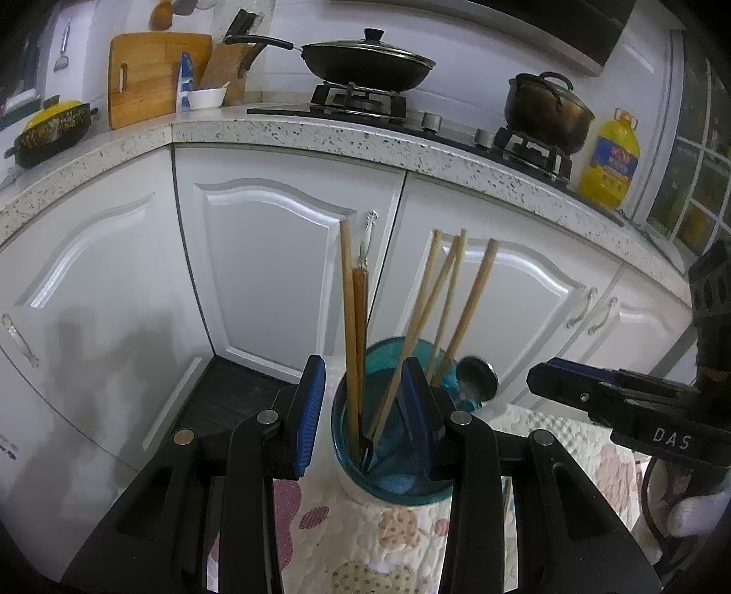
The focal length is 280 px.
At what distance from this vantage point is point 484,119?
0.712 metres

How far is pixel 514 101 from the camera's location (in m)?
0.450

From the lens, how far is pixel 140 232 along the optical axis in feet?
1.305

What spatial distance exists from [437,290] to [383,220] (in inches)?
10.09

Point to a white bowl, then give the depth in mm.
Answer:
(206, 98), 516 mm

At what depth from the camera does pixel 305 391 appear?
3.71 inches

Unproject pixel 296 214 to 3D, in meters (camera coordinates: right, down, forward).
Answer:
(-0.110, -0.143, 0.452)

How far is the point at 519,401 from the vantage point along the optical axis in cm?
65.2

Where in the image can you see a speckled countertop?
[292, 132]

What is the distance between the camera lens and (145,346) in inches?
18.99

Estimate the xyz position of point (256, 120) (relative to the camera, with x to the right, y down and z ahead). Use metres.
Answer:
(-0.157, -0.266, 0.337)

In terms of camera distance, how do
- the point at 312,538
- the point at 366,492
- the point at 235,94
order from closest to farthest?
the point at 366,492, the point at 312,538, the point at 235,94

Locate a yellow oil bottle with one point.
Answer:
(610, 157)

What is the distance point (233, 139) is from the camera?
14.14 inches

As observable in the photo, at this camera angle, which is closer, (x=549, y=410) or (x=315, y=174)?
(x=315, y=174)

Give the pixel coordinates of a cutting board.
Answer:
(153, 77)

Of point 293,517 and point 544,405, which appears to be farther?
point 544,405

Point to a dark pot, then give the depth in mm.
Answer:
(546,112), 401 mm

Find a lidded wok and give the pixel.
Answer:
(365,59)

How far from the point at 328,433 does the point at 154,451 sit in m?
0.629

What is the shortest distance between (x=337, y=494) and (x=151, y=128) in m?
0.607

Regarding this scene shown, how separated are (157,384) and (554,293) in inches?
35.32

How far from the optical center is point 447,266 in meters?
0.195
